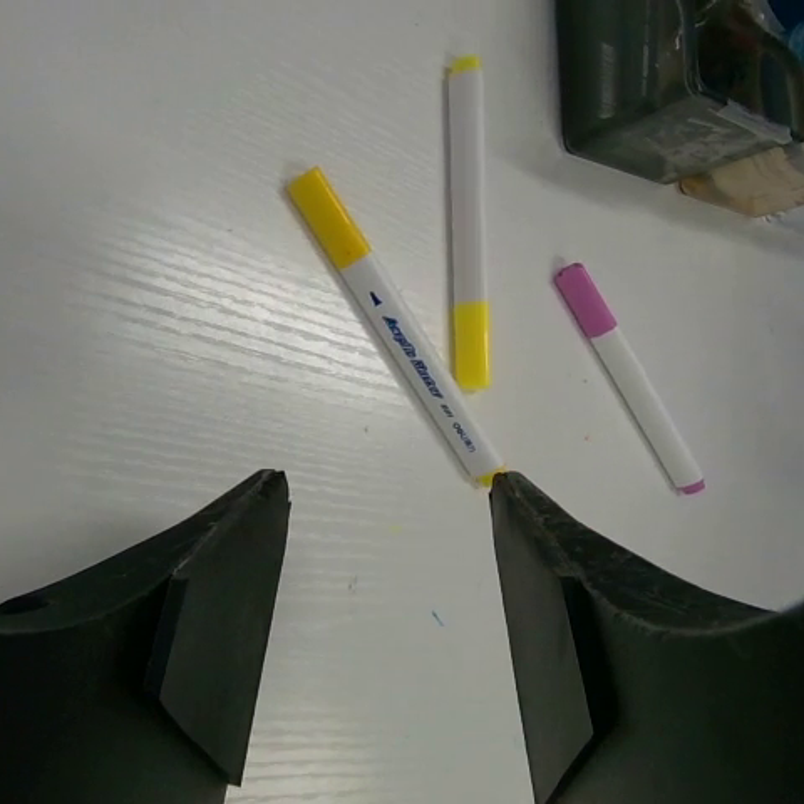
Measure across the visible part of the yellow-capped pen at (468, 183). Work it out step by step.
Real span ≈ 12.3 cm
Opposite edges: (466, 56), (472, 391)
Span in the image = √((472 - 466)² + (391 - 56)²) = 335 px
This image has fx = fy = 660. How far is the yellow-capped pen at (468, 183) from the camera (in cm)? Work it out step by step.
Distance = focal length × real span / span in the image = 660 × 12.3 / 335 = 24.2 cm
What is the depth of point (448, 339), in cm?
23.3
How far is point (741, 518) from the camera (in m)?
0.333
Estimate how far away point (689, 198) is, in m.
0.326
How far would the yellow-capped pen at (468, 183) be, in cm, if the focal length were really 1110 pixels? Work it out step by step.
Distance = focal length × real span / span in the image = 1110 × 12.3 / 335 = 40.8 cm
